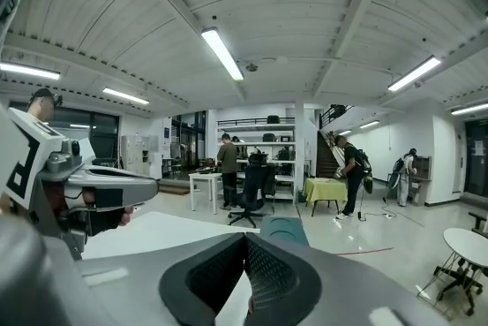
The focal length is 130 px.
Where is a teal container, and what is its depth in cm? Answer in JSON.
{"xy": [283, 231], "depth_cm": 41.8}
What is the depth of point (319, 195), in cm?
217.4
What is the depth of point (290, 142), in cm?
292.7
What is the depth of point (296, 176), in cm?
317.0
